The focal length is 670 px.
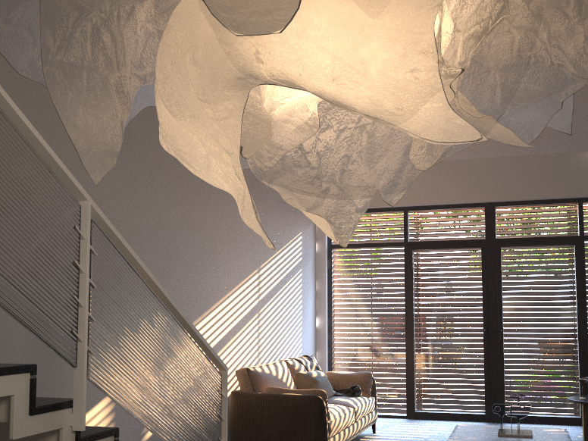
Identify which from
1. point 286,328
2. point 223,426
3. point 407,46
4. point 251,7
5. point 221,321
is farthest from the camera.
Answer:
point 286,328

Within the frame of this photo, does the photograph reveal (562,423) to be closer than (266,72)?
No

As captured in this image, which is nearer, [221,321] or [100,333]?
[100,333]

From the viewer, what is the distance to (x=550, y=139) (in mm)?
7746

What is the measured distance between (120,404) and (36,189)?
3.60 ft

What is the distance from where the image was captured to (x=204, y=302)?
613 centimetres

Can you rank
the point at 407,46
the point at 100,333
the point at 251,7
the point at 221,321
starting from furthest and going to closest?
the point at 221,321, the point at 100,333, the point at 407,46, the point at 251,7

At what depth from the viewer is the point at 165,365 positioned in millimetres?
3555

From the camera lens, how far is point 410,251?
9.21 m

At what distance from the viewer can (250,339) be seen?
7112 millimetres

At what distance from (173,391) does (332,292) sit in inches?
237

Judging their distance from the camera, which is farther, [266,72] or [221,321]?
[221,321]

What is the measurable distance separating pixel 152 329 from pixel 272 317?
4375mm

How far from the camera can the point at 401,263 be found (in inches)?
366

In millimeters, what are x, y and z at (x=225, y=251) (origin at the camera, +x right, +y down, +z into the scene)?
(-673, 305, 6631)

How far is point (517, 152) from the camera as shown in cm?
835

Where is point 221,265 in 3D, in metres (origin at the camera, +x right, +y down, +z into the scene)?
(-0.70, 0.44, 6.53)

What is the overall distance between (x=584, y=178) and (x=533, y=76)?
8242 millimetres

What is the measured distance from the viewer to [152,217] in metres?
5.37

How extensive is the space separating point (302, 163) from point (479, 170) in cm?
834

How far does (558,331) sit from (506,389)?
1.02 metres

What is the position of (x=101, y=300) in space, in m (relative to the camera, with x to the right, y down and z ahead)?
(-0.87, 0.36, 3.06)

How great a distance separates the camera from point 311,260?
9300 mm
